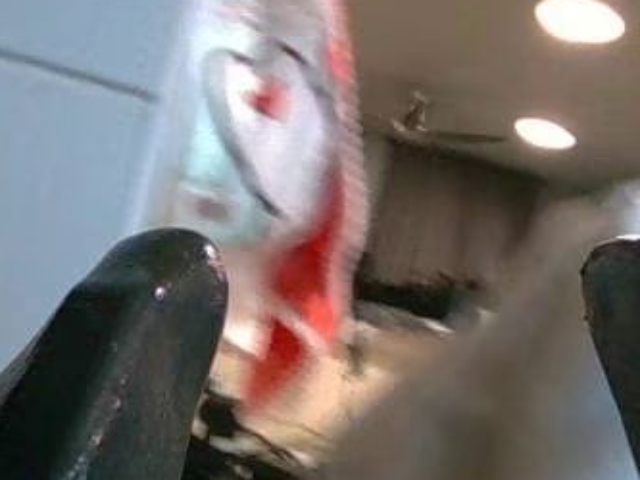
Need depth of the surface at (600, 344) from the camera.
103 mm
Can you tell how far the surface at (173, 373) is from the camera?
84 mm
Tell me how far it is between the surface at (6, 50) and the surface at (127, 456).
287 mm
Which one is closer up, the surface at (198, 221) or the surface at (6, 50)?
The surface at (6, 50)
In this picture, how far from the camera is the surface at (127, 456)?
70 mm
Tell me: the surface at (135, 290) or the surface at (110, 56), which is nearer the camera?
The surface at (135, 290)
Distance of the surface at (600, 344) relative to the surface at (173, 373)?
56 mm
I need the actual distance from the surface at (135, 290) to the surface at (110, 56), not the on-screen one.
277 mm
